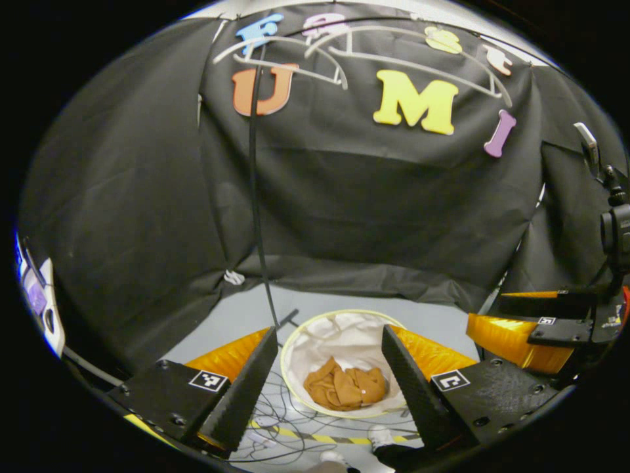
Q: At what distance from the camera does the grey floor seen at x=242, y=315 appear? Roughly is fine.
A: About 1008 mm from the camera.
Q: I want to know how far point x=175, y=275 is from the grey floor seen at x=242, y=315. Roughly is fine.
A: They're about 421 mm apart.
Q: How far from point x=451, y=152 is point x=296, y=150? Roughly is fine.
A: I'd say 592 mm.
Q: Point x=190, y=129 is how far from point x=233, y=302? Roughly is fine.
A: Roughly 1012 mm in a straight line.
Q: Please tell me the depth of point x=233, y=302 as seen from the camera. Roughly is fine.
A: Maybe 1078 mm.
